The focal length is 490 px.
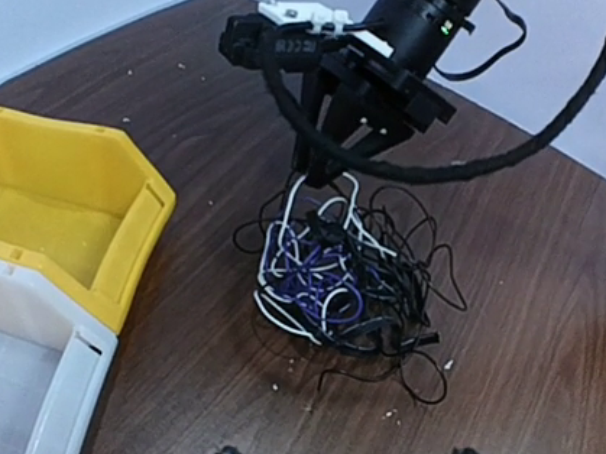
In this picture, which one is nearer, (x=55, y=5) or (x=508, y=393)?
(x=508, y=393)

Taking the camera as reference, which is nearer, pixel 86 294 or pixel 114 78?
pixel 86 294

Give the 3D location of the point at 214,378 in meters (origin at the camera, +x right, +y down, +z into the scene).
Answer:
(-0.057, 0.095, 0.296)

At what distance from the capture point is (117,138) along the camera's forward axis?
1.021 ft

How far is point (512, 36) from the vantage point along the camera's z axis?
555mm

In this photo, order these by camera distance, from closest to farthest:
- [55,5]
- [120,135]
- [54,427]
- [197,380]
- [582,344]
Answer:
[54,427] < [197,380] < [120,135] < [582,344] < [55,5]

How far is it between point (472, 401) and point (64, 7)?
590 millimetres

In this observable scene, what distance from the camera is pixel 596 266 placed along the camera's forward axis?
1.382 ft

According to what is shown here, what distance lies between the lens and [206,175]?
0.410 m

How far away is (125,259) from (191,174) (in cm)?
13.2

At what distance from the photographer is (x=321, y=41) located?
25.5 centimetres

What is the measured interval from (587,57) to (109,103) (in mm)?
562

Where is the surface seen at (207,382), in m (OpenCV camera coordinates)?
(-0.061, 0.097, 0.293)

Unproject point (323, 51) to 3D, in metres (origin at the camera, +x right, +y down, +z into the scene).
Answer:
(0.011, -0.099, 0.264)

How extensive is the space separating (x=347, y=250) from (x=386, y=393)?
3.91 inches

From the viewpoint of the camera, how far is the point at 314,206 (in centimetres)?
40.4

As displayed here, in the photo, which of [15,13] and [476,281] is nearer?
[476,281]

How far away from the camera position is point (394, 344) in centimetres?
32.6

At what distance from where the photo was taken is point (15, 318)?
10.31 inches

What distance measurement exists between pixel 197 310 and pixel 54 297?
10.8 cm

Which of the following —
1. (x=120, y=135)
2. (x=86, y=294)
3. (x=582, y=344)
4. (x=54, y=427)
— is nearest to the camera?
(x=54, y=427)

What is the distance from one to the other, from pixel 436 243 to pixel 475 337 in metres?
0.092

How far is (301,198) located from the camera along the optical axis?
0.409 meters
